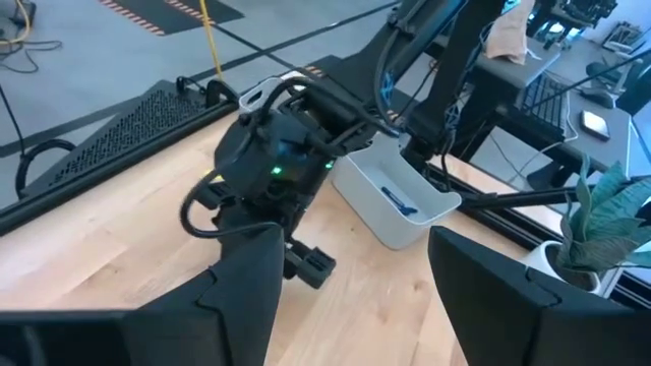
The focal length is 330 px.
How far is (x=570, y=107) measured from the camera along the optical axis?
102.1 centimetres

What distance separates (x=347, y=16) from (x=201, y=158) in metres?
4.115

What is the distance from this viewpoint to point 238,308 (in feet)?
0.218

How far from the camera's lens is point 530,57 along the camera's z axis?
1.018 m

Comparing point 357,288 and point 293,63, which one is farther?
point 293,63

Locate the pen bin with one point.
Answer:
[396,193]

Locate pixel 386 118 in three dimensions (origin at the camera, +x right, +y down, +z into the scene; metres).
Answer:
(0.055, -0.065, 0.316)

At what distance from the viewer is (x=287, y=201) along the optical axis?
338 mm

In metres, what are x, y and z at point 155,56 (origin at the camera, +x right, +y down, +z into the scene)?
(-1.234, -0.924, 2.327)

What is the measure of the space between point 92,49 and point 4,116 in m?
0.817

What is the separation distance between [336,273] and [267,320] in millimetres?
398

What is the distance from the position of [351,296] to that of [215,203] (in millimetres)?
224

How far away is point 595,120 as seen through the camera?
99.7 cm

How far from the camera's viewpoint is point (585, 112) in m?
1.028

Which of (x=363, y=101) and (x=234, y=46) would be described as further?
(x=234, y=46)

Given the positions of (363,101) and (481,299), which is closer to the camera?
(481,299)

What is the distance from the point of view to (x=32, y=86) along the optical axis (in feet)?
5.902

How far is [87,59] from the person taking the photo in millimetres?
2103
